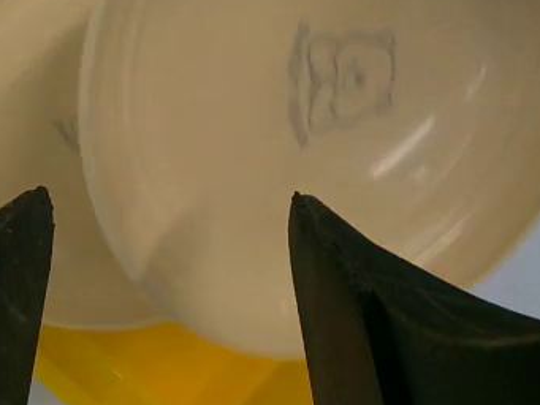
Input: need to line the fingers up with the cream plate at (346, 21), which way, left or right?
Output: Right.
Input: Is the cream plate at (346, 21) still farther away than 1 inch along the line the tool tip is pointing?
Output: Yes.
